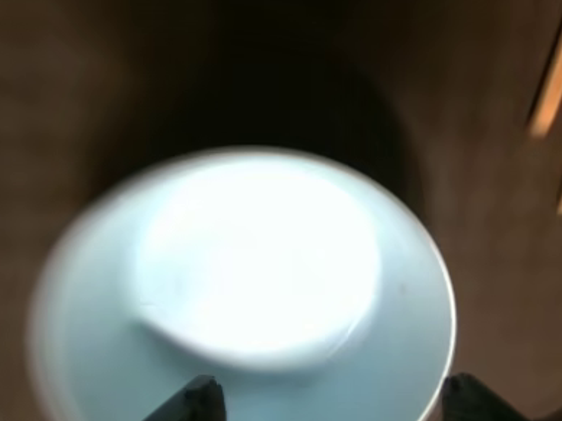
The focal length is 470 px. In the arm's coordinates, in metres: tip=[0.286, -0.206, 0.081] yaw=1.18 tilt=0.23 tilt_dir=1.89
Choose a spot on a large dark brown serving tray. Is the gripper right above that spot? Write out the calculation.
Large dark brown serving tray: at (54, 78)
Where the gripper would land: (286, 257)
Gap right in the picture ≈ -0.073 m
Gap up in the picture ≈ 0.063 m
Picture right, in the arm's axes = (cos(yaw), sin(yaw)) = (cos(1.18), sin(1.18)) = (0.381, 0.925)
Picture up, in the arm's axes = (-sin(yaw), cos(yaw)) = (-0.925, 0.381)
Move = gap right × picture right + gap up × picture up = -0.073 × (0.381, 0.925) + 0.063 × (-0.925, 0.381) = (-0.086, -0.044) m
New position = tip + move = (0.286, -0.206) + (-0.086, -0.044) = (0.200, -0.250) m
Distance to move = √((-0.086)² + (-0.044)²) = 0.097 m
Lined up (within 0.02 m)? 0.097 ≥ 0.02, so no
